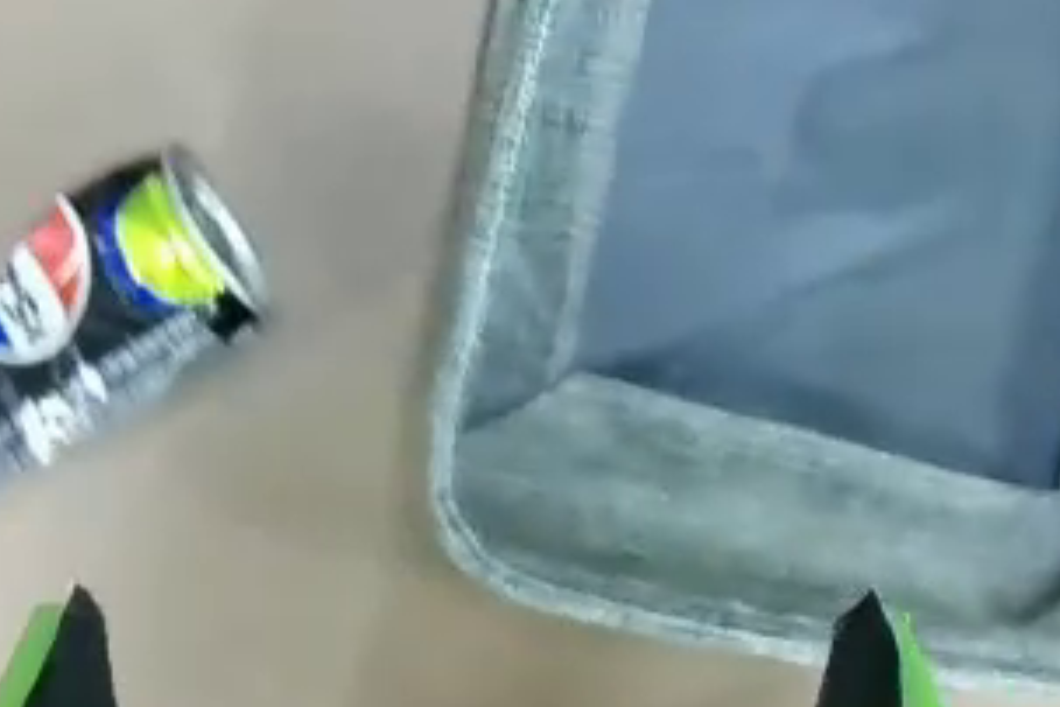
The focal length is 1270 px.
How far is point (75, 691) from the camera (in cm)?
13.1
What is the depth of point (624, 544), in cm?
33.2
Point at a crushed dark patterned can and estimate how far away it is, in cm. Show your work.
Pixel: (50, 337)
Edges: (4, 268), (109, 421)
Size in the image = √((109 - 4)² + (421 - 268)²) = 186 px
Real size ≈ 4.6 cm
Distance = focal length · real size / size in the image = 1270 · 4.6 / 186 = 31.4 cm
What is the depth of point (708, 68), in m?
0.33
